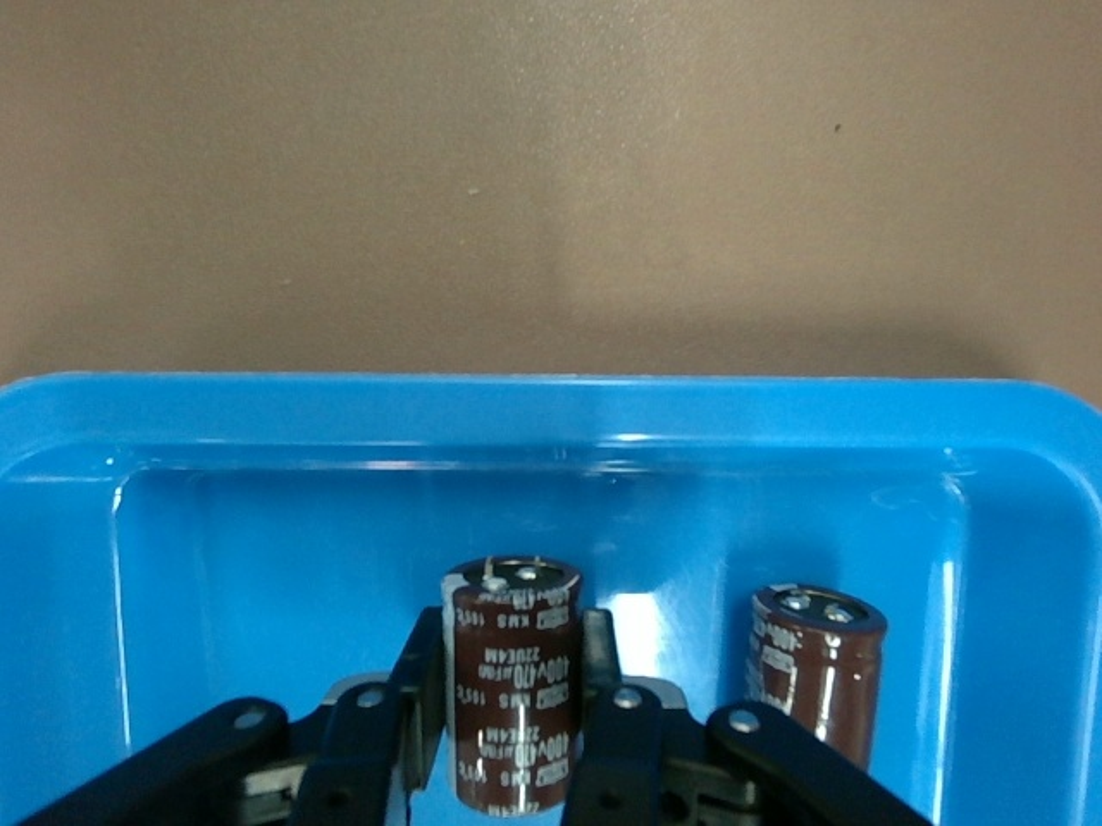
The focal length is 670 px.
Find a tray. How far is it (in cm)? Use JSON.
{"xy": [219, 537], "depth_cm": 16.4}
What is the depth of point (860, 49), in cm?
15.9
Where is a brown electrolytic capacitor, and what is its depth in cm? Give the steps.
Pixel: (813, 666)
Opposite edges: (748, 666), (878, 681)
Size in pixels = sqrt((878 - 748)^2 + (681 - 666)^2) = 131 px
Actual size: about 2.8 cm
Distance from the camera = focal length * actual size / size in pixels = 670 * 2.8 / 131 = 14.3 cm
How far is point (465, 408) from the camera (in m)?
0.131
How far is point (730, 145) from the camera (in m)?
0.161
